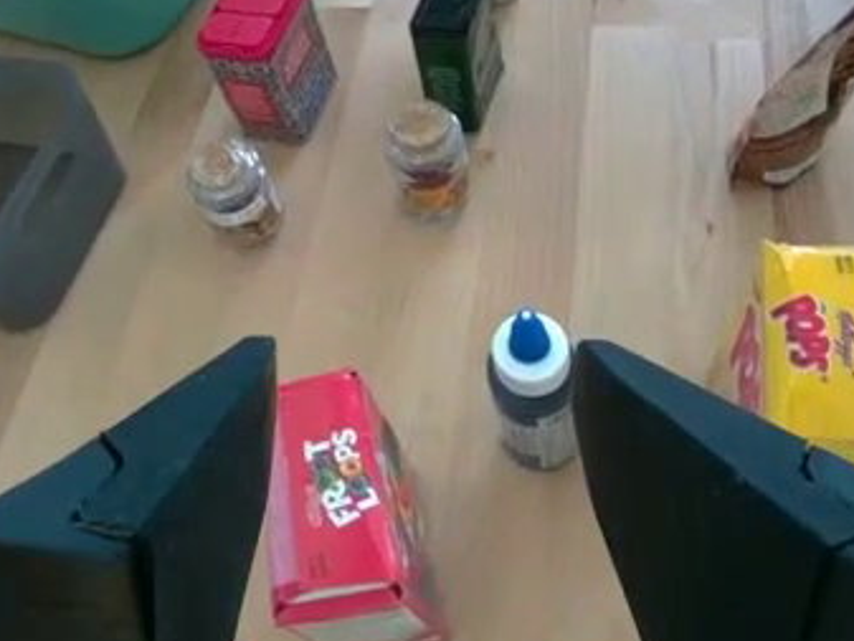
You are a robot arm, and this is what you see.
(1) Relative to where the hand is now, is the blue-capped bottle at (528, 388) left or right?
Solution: It's right for the blue-capped bottle at (528, 388).
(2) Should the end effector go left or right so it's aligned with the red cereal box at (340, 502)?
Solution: Confirmed: left.
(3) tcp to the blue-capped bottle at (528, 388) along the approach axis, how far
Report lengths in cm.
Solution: About 15.8 cm, forward only.
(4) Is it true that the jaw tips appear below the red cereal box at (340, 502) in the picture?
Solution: No.
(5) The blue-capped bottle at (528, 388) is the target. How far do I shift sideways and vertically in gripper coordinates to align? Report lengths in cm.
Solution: Move 5.3 cm to the right and 9.6 cm down.
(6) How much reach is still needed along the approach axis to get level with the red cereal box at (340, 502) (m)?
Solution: About 0.108 m.
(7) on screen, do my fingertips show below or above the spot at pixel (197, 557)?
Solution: The fingertips appear above the spot at pixel (197, 557) in the picture.
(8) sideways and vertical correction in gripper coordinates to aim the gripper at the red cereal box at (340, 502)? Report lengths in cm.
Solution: To center the red cereal box at (340, 502) on the tool axis, the gripper moves 1.2 cm to the left and 10.6 cm down.
